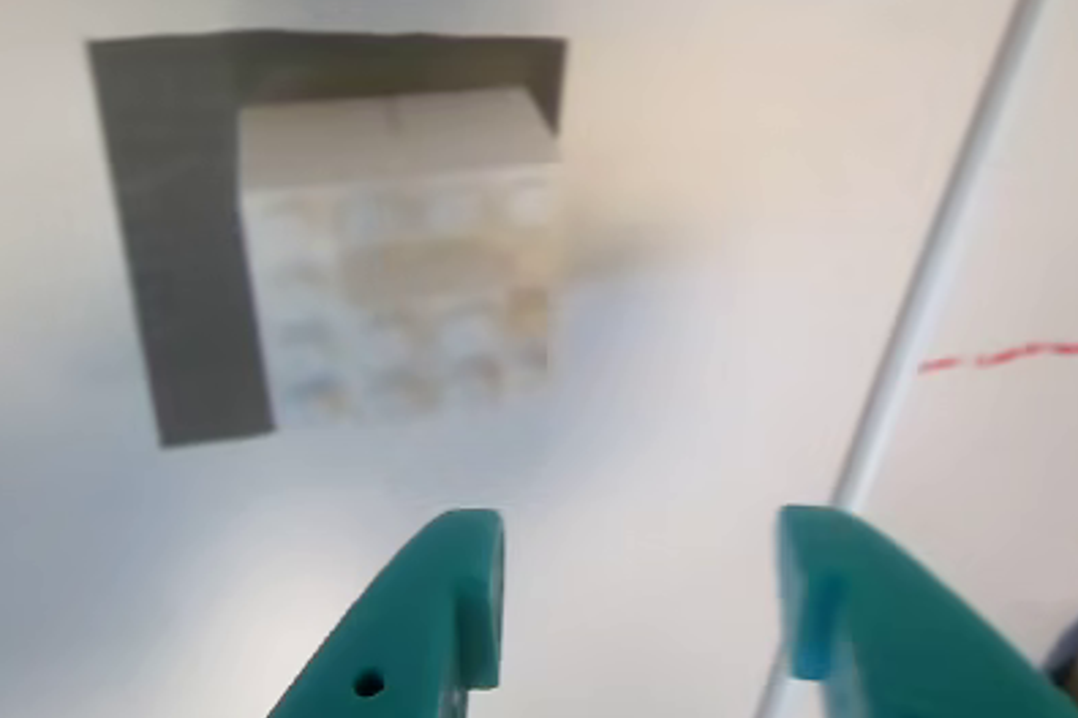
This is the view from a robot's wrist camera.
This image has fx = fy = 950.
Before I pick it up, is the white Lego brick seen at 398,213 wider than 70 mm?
no
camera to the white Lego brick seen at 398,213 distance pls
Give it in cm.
8.9 cm
